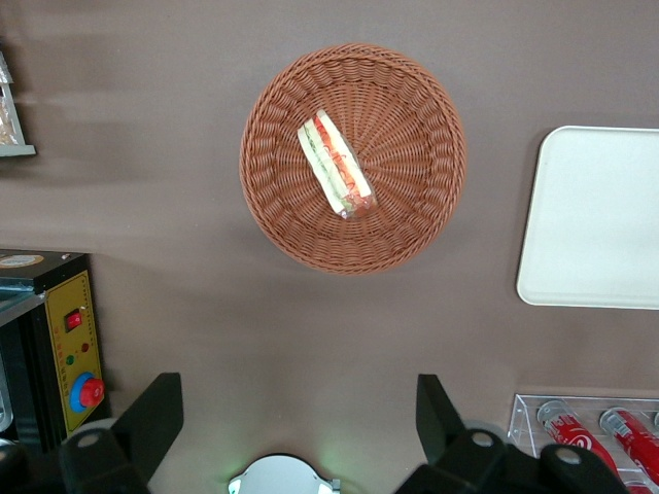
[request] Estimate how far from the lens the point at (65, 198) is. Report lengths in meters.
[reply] 0.593 meters
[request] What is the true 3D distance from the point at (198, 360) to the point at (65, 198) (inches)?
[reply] 12.7 inches
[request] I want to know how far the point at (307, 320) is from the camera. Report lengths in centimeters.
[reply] 64.1 centimeters
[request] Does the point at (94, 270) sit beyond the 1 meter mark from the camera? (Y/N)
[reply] N
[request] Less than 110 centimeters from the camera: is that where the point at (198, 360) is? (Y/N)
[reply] Y
